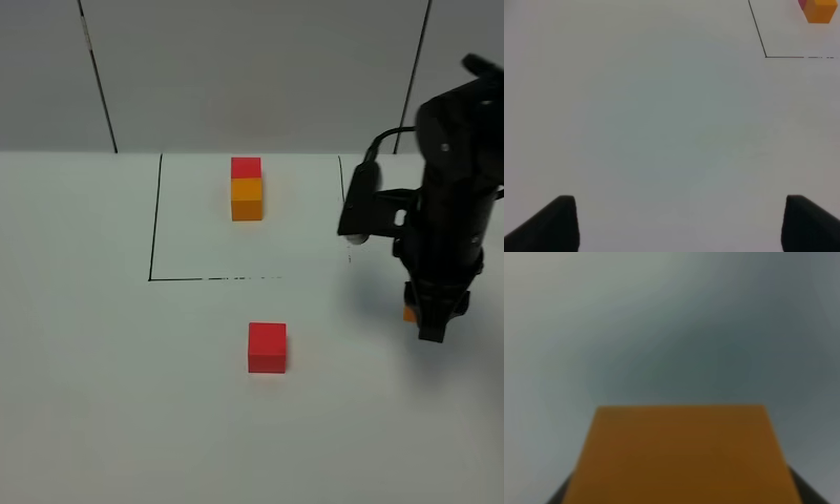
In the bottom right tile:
Query: Compared with pixel (680, 329), is pixel (803, 437) closer to the camera?
1. No
2. Yes
Result: 1
Query: depth from camera for pixel (696, 255)
1. 32.4 cm
2. 16.3 cm
Result: 2
Query: Which is the more faraway one, pixel (547, 252) or pixel (735, 371)?
1. pixel (547, 252)
2. pixel (735, 371)
Result: 2
Query: Compute the depth of pixel (512, 292) in camera coordinates.
1. 16.2 cm
2. 39.5 cm
3. 25.3 cm
Result: 1
